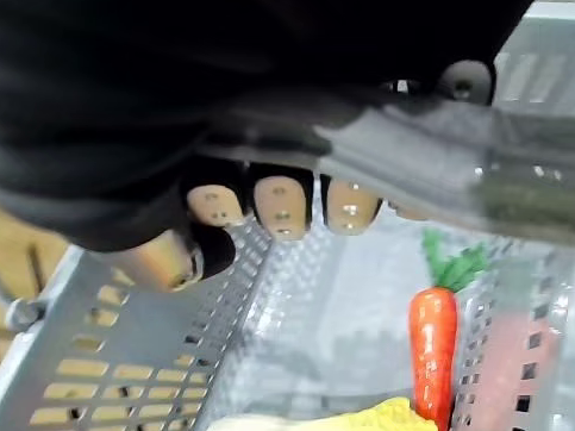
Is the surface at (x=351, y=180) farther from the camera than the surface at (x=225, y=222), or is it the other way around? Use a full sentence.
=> Between the surface at (x=351, y=180) and the surface at (x=225, y=222), the more distant from the lens is the surface at (x=225, y=222).
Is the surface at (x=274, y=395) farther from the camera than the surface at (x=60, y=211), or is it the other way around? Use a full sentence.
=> Between the surface at (x=274, y=395) and the surface at (x=60, y=211), the more distant from the lens is the surface at (x=274, y=395).
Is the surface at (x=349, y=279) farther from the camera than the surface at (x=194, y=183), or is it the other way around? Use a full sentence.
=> Between the surface at (x=349, y=279) and the surface at (x=194, y=183), the more distant from the lens is the surface at (x=349, y=279).
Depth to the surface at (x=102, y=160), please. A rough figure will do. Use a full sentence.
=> In this image, the depth of the surface at (x=102, y=160) is roughly 60 millimeters.
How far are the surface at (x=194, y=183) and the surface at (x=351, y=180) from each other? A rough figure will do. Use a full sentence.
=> The surface at (x=351, y=180) lies at a distance from the surface at (x=194, y=183) of about 36 millimeters.
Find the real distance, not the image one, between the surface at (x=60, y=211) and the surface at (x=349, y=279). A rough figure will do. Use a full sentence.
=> The distance of the surface at (x=60, y=211) from the surface at (x=349, y=279) is about 305 millimeters.
